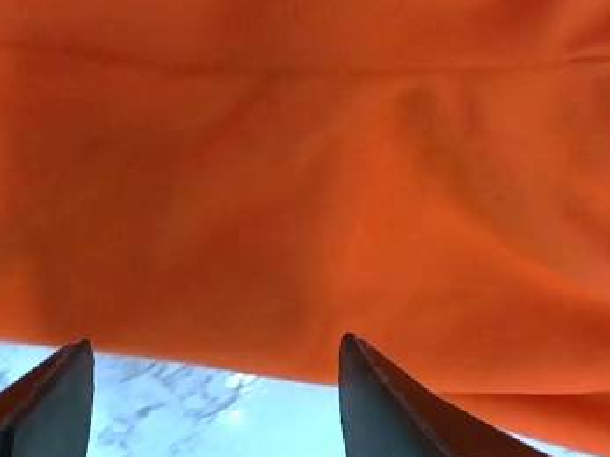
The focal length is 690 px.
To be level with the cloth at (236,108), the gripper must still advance 3.7 cm.
